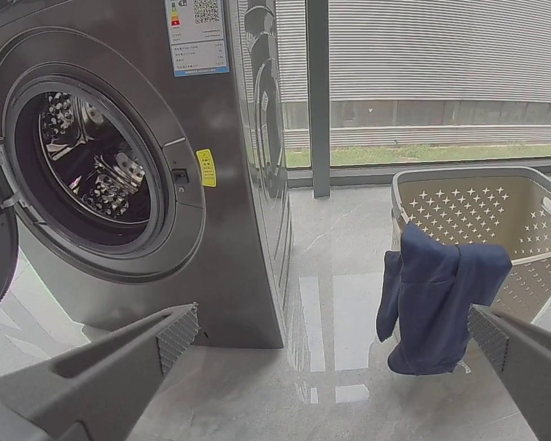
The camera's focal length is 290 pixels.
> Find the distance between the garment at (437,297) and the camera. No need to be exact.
~383 millimetres.
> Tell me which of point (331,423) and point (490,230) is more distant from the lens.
Point (490,230).
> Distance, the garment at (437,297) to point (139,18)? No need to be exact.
~526 millimetres.
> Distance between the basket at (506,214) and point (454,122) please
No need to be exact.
~642 millimetres.
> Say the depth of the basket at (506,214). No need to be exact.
~584 millimetres.
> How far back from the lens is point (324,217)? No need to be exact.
~1041 millimetres.
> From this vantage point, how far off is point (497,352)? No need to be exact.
~79 millimetres.
